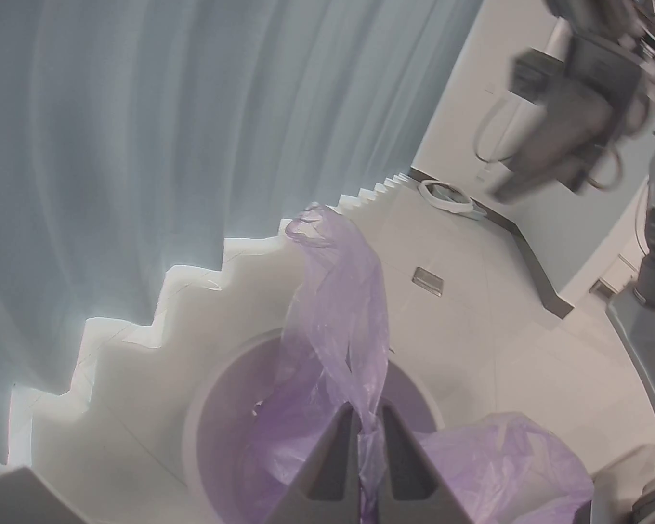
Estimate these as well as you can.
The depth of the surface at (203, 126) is 15.2 inches.
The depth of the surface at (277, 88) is 18.1 inches.
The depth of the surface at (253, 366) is 9.3 inches.
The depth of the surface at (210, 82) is 13.5 inches.
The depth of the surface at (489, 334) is 26.9 inches.
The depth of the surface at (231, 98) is 14.5 inches.
